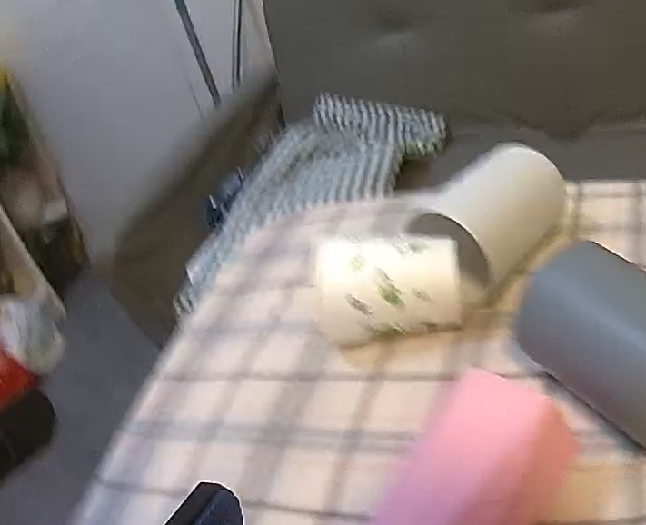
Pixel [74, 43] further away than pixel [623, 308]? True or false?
True

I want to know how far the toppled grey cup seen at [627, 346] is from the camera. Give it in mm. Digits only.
208

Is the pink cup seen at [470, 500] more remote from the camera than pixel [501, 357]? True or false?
False

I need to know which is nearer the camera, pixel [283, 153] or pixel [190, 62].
pixel [283, 153]

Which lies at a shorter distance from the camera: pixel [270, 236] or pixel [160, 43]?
pixel [270, 236]

